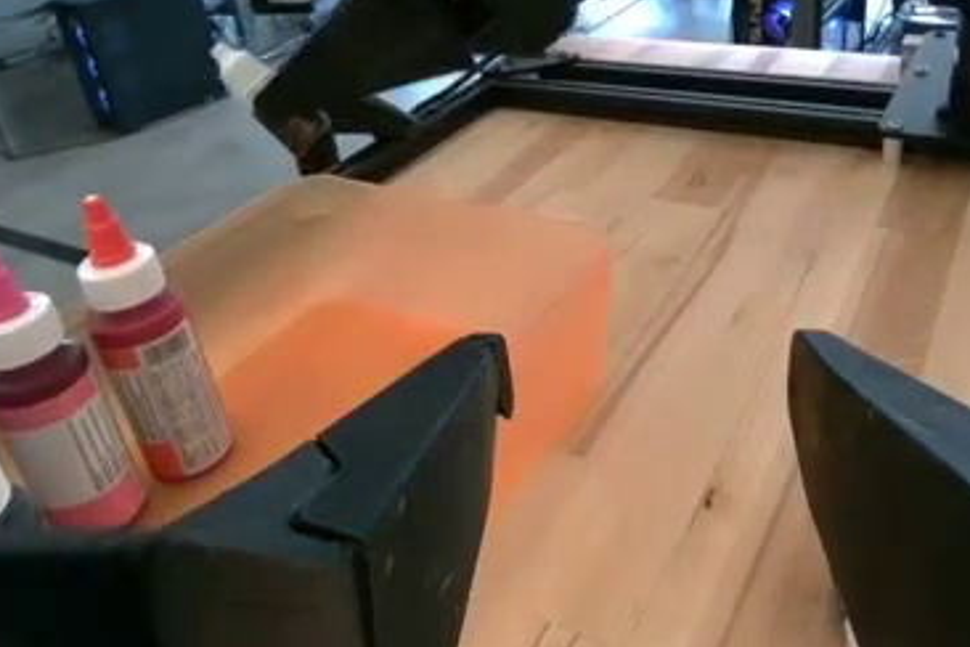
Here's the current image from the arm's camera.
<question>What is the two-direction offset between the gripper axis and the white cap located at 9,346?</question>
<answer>The sideways and vertical offset from the gripper's axis to the white cap located at 9,346 is 19.3 cm to the left and 7.6 cm down.</answer>
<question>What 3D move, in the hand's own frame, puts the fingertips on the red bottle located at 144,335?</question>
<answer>Shift 16.6 cm to the left, 8.9 cm down and 18.2 cm forward.</answer>
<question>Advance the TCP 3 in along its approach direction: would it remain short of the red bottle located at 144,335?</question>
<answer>yes</answer>
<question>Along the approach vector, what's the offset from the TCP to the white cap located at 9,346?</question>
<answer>15.0 cm ahead.</answer>
